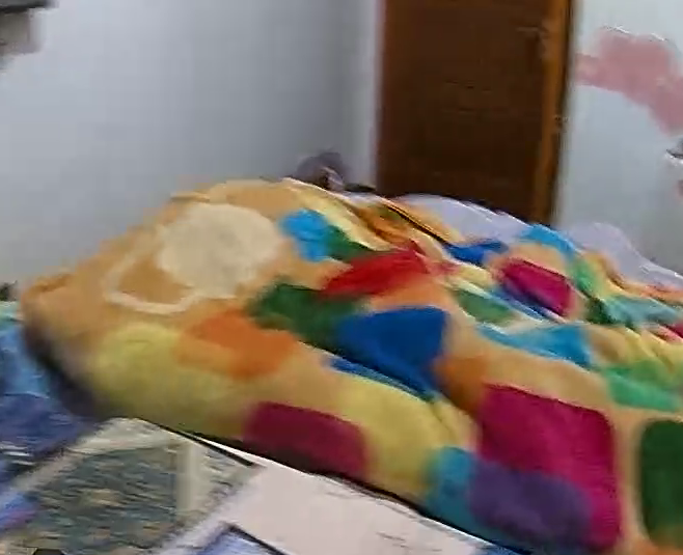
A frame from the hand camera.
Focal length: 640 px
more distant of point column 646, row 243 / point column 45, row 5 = point column 646, row 243
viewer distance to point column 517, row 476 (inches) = 21.7
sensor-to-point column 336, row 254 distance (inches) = 39.2
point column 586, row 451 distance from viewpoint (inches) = 21.7
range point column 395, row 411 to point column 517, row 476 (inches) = 5.5
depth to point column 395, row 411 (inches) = 24.7
